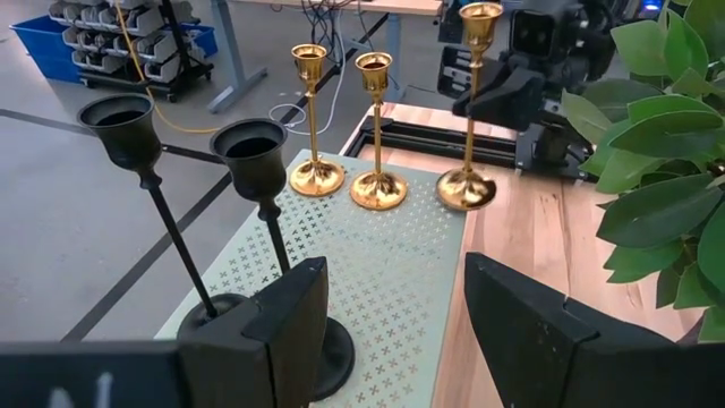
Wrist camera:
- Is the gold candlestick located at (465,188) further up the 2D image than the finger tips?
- Yes.
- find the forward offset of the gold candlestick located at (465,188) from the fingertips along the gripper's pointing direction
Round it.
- 29 cm.
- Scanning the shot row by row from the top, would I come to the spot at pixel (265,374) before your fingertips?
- No.
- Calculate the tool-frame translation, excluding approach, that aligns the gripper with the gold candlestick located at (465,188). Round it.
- Go 10 cm right and 6 cm down.
